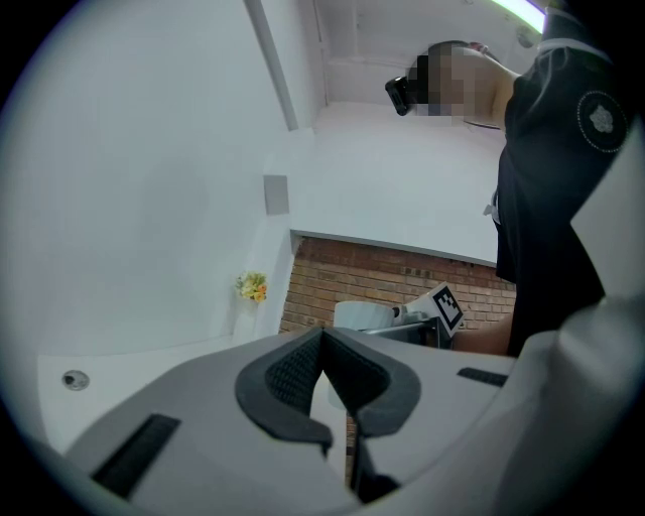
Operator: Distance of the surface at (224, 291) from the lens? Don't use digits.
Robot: Sixty-four centimetres.
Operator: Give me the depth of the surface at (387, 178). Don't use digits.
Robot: Ninety-one centimetres.
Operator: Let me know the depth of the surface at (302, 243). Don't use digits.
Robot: One hundred four centimetres.
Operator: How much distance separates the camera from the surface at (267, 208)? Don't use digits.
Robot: Eighty-seven centimetres.
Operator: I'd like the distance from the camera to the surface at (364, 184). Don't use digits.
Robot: Ninety-one centimetres.
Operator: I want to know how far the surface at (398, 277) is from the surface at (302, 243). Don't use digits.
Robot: Sixty-seven centimetres.
